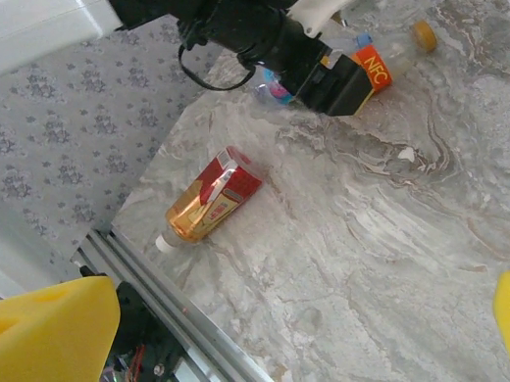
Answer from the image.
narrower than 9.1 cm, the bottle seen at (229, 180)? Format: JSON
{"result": true}
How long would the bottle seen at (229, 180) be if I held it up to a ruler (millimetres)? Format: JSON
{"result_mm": 187}
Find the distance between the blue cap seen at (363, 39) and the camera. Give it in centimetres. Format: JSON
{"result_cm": 52.8}
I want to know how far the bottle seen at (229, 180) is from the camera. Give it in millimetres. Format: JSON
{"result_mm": 520}
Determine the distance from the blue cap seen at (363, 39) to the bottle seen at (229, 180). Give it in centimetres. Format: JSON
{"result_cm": 26.6}
